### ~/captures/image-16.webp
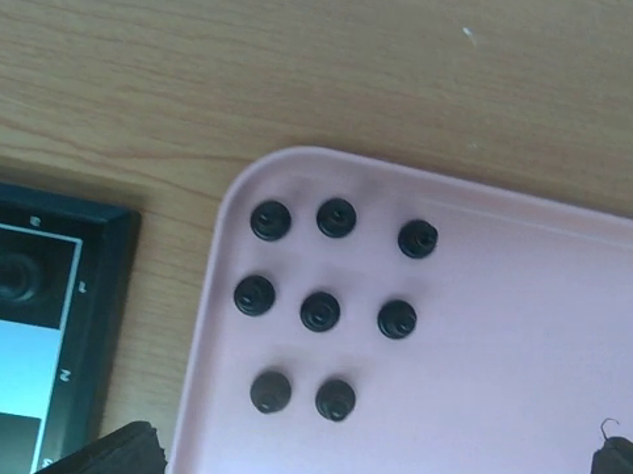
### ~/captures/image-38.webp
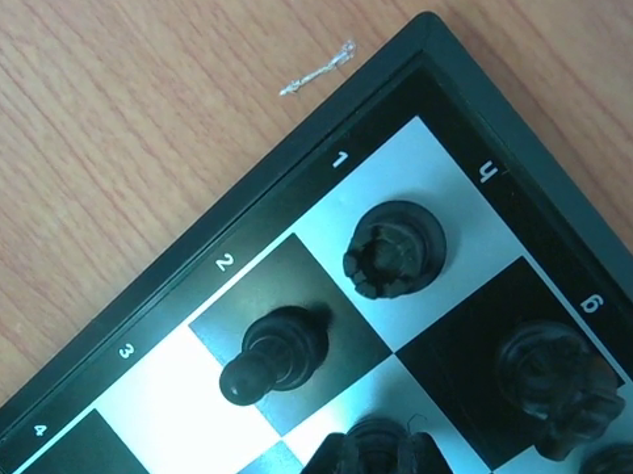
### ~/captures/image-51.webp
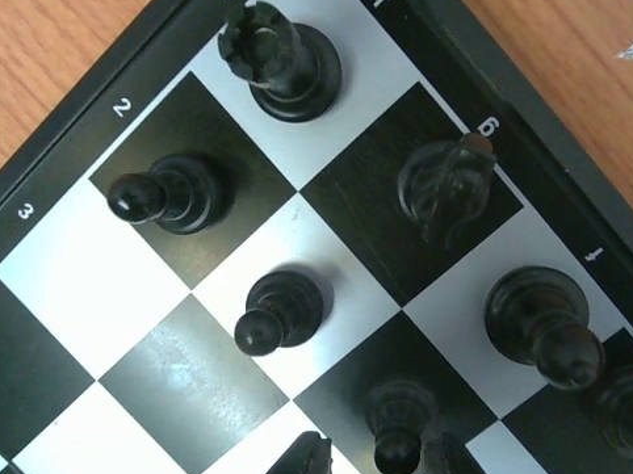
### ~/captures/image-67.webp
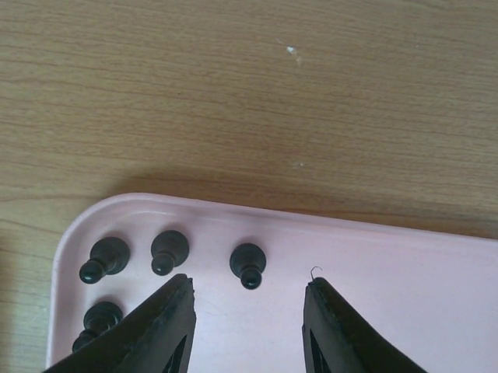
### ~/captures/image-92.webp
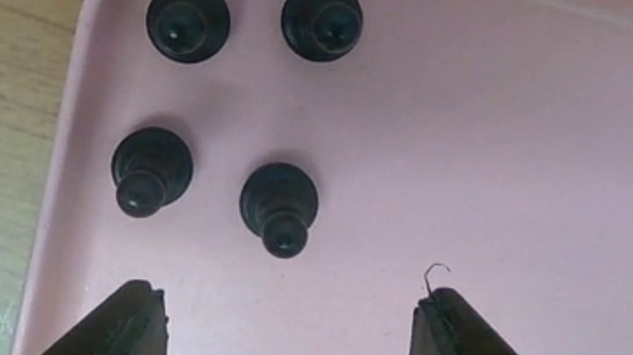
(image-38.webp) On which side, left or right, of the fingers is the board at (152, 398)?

Left.

